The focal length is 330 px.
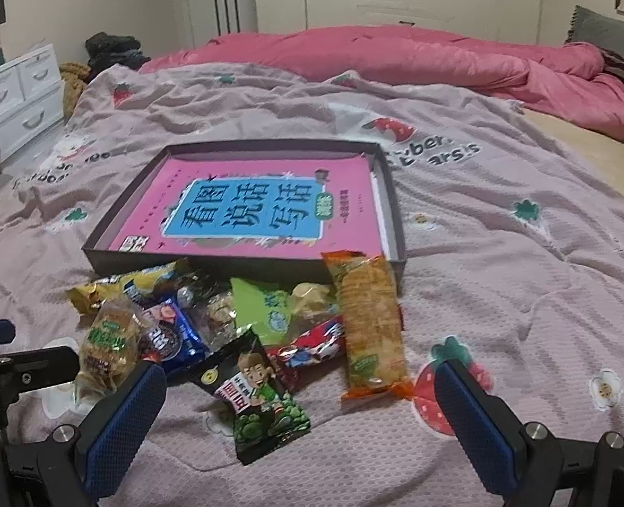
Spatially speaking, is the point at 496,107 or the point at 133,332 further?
the point at 496,107

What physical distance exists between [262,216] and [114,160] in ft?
0.998

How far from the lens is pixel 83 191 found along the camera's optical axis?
381mm

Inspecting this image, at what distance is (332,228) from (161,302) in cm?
17.6

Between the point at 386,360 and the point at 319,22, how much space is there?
2.751 metres

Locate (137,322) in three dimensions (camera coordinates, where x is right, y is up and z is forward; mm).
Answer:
(-117, -46, 193)

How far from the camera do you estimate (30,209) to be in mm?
367

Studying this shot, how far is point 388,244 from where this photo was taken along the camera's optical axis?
301mm

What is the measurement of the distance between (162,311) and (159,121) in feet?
1.435

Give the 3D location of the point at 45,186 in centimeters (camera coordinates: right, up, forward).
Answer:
(-41.1, 11.0, 37.2)

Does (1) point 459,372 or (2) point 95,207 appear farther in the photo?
(2) point 95,207

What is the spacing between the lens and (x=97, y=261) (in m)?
0.268

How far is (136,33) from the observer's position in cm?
200.5

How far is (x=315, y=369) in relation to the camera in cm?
21.4

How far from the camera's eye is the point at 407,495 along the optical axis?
0.469 ft

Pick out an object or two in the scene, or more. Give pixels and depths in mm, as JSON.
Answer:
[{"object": "rumpled pink duvet", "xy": [413, 52], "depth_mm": 716}, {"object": "black-green pouch", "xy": [261, 396], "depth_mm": 177}, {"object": "pink book", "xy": [253, 211], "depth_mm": 344}, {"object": "long orange pack", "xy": [370, 328], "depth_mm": 194}, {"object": "shallow dark box", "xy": [115, 259], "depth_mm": 263}, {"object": "pink-lilac quilt", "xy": [519, 269], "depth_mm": 261}]

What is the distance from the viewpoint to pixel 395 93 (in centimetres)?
57.4

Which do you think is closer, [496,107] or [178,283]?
[178,283]
